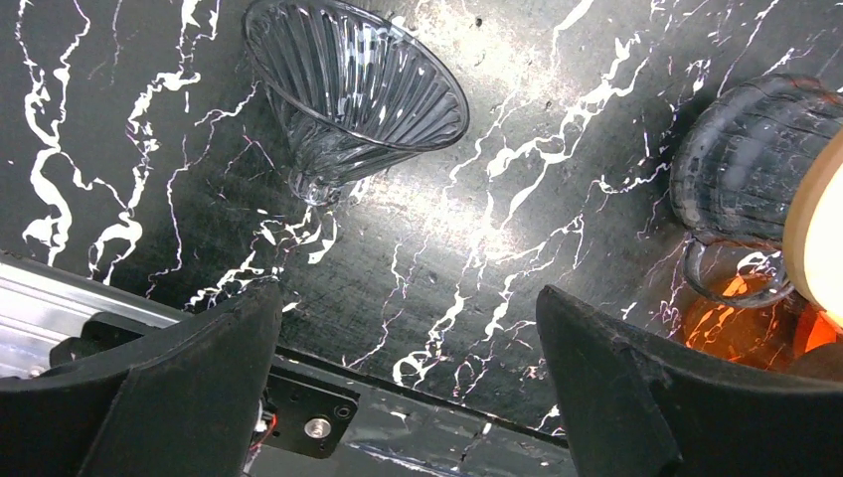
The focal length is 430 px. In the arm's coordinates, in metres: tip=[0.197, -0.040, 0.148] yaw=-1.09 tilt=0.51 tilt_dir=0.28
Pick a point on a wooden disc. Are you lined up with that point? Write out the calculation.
Wooden disc: at (812, 245)
Going straight down, the gripper lands at: (386, 193)
Offset right in the picture ~ 0.184 m
Offset up in the picture ~ 0.001 m
Picture right, in the arm's axes = (cos(yaw), sin(yaw)) = (cos(-1.09), sin(-1.09)) = (0.462, -0.887)
Picture up, in the arm's axes = (-sin(yaw), cos(yaw)) = (0.887, 0.462)
Move = offset right * picture right + offset up * picture up = 0.184 * (0.462, -0.887) + 0.001 * (0.887, 0.462) = (0.086, -0.163) m
New position = tip + move = (0.197, -0.040) + (0.086, -0.163) = (0.283, -0.203) m
Length of the move = sqrt(0.086**2 + (-0.163)**2) = 0.184 m
Lined up (within 0.02 m)? 0.184 >= 0.02, so no
